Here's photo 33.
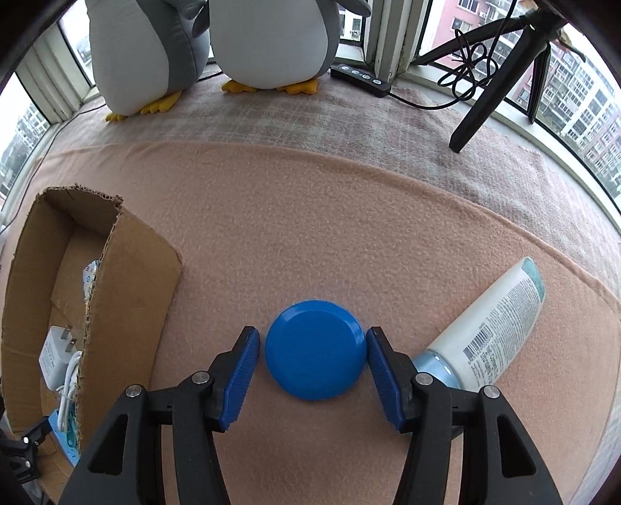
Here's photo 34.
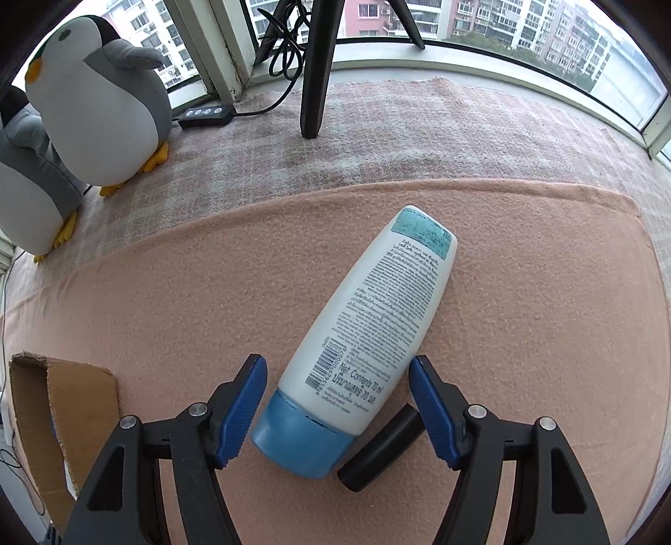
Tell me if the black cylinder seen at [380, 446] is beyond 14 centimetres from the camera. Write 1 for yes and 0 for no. 0
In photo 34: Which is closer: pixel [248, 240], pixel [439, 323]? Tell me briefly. The nearer one is pixel [439, 323].
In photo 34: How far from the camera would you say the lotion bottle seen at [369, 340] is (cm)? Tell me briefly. The camera is 10.1 centimetres from the lotion bottle seen at [369, 340].
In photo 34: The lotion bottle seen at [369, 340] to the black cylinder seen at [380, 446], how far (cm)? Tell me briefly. ~5.3 centimetres
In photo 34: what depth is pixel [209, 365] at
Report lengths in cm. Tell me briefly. 13.1 centimetres, roughly.
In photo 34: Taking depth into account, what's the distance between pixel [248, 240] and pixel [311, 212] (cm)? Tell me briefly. It's about 4.2 centimetres.
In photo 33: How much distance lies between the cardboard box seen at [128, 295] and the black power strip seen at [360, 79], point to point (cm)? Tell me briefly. They're about 26.4 centimetres apart.
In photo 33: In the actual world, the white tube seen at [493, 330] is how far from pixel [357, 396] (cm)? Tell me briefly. approx 7.9 centimetres
